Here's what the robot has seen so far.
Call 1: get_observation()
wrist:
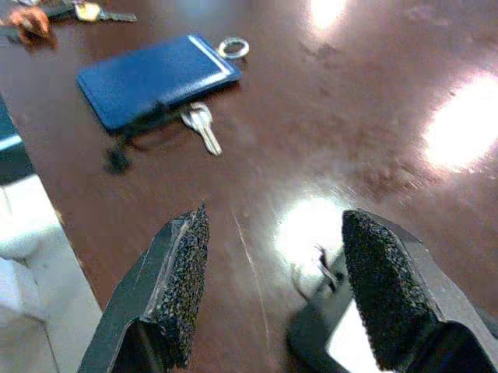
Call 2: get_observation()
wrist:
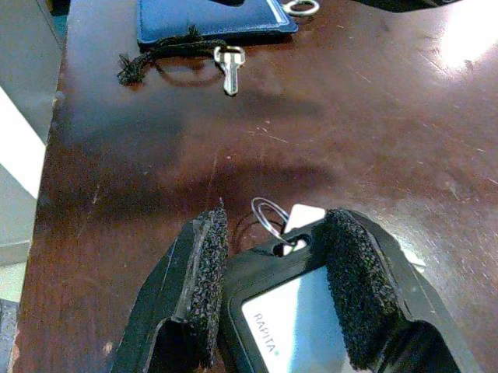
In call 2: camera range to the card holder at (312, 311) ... 95 mm
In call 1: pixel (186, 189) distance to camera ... 184 mm
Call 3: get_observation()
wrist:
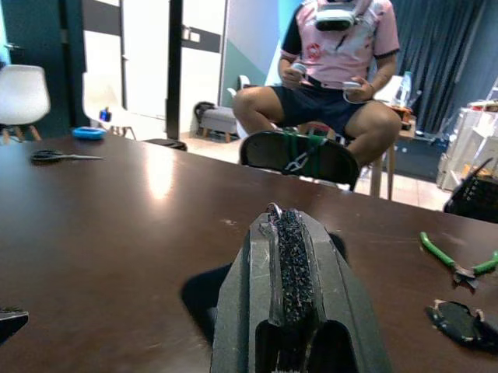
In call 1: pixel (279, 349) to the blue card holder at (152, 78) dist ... 194 mm
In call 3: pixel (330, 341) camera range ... 68 mm
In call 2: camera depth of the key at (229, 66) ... 191 mm
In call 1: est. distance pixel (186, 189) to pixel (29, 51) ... 202 mm
